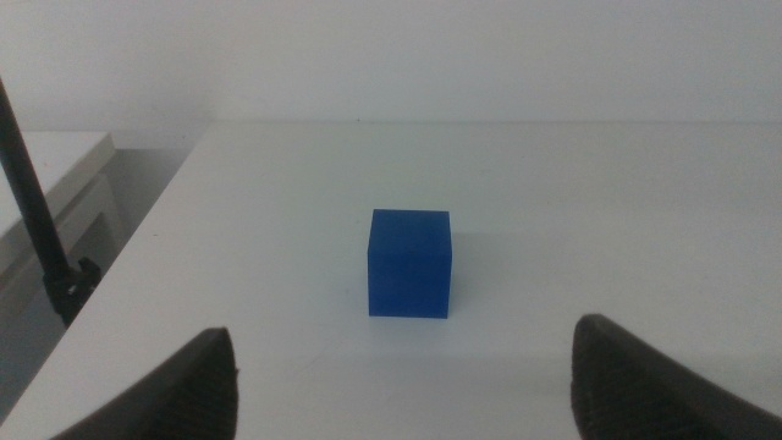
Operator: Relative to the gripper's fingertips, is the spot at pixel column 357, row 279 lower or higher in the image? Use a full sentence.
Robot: The spot at pixel column 357, row 279 is higher in the image.
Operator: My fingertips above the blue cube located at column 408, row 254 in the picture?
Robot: No.
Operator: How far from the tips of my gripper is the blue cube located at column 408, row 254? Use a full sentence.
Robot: The gap from the gripper tips to the blue cube located at column 408, row 254 is around 8.1 inches.
